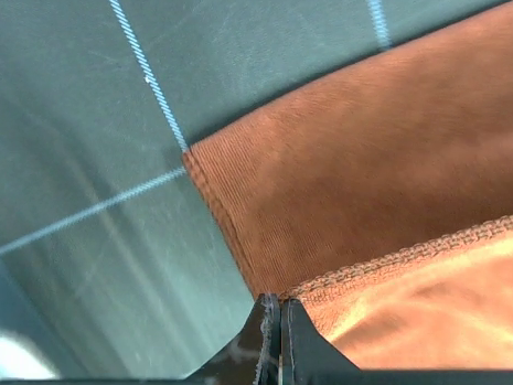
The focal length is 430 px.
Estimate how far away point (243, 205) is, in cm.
20.0
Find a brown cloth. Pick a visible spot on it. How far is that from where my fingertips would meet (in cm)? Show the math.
Where the fingertips would meet: pixel (280, 304), depth ~ 14.9 cm
Brown cloth: pixel (505, 111), depth ~ 21.0 cm
Ahead = object depth - fingertip depth = 21.0 - 14.9 = 6.1 cm
Right of the fingertips ~ 10.9 cm
Down from the fingertips ~ -8.7 cm
Distance = sqrt(ahead**2 + right**2 + down**2) = sqrt(6.1**2 + 10.9**2 + (-8.7)**2) = 15.2 cm
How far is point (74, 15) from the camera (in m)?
0.174
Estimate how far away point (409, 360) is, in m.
0.271
